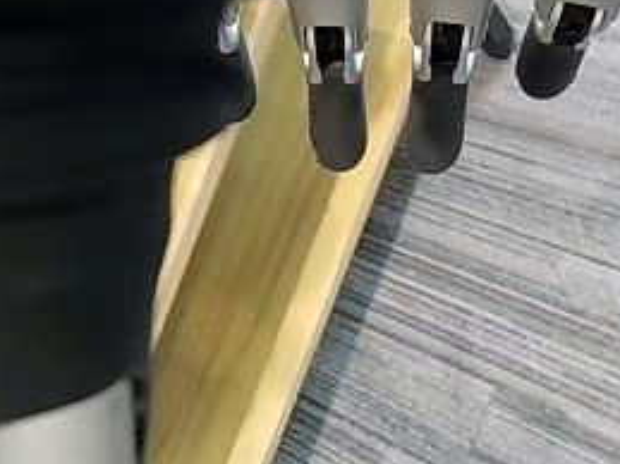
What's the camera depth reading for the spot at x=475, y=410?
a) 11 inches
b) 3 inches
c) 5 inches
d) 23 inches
d
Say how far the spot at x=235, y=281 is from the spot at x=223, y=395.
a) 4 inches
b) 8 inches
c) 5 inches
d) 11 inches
a
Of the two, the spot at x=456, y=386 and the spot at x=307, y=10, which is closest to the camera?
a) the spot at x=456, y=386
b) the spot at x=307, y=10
b
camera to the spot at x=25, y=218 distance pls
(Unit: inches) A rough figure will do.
2 inches
